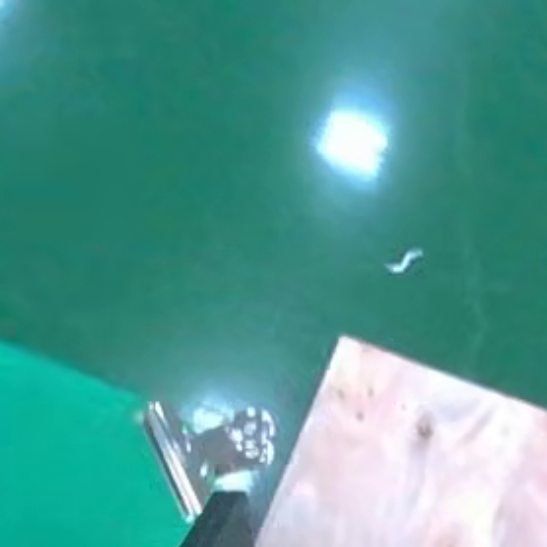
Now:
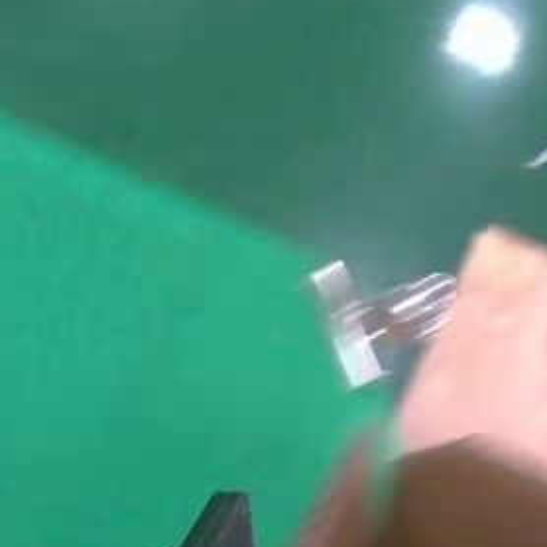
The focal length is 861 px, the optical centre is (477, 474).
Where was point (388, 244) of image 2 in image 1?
[249, 360]
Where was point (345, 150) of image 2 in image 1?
[204, 271]
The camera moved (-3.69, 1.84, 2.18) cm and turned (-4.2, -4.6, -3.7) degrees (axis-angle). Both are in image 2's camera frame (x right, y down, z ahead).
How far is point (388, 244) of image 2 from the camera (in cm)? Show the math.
Same point in image 1: (249, 360)
Lens distortion: small
With the camera's turn undone = (249, 360) rotated by (4.2, 4.6, 3.7) degrees = (329, 285)
Shift in x = 329 - 388 = -59 px
Pixels from centre = 329 - 477 = -148 px
Depth = (focal length · move right - pixels from centre · move ahead) / shift = (861 · (-3.69) - (-148) · 2.18) / (-59) = (-3177.09 - (-322.64)) / (-59) = -2854.45 / (-59) = 48.4 cm
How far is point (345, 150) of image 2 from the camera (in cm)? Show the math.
Same point in image 1: (204, 271)
Lens distortion: small
With the camera's turn undone = (204, 271) rotated by (4.2, 4.6, 3.7) degrees = (289, 193)
Shift in x = 289 - 345 = -56 px
Pixels from centre = 289 - 477 = -188 px
Depth = (focal length · move right - pixels from centre · move ahead) / shift = (861 · (-3.69) - (-188) · 2.18) / (-56) = (-3177.09 - (-409.84)) / (-56) = -2767.25 / (-56) = 49.4 cm
